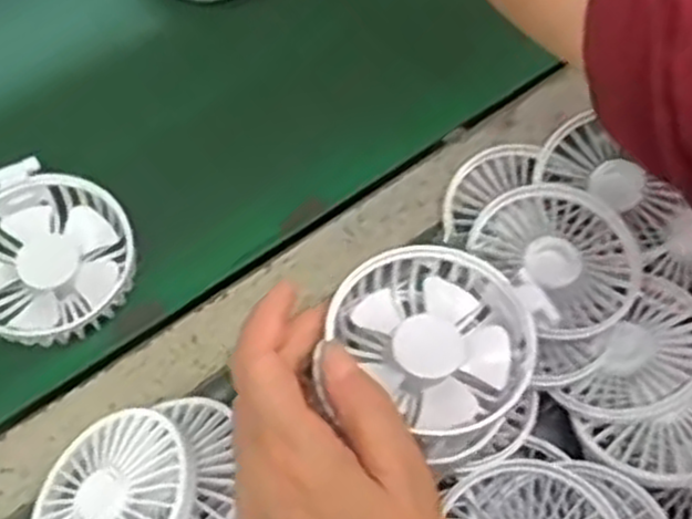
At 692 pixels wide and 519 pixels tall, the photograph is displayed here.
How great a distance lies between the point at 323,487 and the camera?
0.309m

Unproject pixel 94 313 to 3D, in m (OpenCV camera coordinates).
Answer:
(-0.129, 0.028, 0.441)

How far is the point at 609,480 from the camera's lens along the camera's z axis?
1.303 ft

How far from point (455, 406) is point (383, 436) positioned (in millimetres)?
50

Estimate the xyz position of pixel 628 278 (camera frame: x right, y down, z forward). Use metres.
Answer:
(0.148, 0.010, 0.439)

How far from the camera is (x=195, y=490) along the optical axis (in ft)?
1.218

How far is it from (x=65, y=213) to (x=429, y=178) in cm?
20.1

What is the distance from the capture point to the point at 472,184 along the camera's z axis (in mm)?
480

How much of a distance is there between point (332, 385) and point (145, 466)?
0.340 feet

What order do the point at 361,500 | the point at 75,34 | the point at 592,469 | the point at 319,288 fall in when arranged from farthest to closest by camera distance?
the point at 75,34
the point at 319,288
the point at 592,469
the point at 361,500

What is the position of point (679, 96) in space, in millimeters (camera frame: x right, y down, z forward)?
(142, -69, 359)

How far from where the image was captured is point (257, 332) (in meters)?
0.333

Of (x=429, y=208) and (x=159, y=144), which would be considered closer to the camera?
(x=429, y=208)

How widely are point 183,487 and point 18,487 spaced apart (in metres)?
0.101

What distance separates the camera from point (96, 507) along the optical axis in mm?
376

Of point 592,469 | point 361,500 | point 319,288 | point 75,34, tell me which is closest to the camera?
point 361,500

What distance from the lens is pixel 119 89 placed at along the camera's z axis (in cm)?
73.4

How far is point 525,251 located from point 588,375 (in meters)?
0.071

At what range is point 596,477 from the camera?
400mm

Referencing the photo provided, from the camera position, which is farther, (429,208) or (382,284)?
(429,208)

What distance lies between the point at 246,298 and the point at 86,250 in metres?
0.088

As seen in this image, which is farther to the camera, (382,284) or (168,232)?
(168,232)

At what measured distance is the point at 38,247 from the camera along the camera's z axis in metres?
0.454
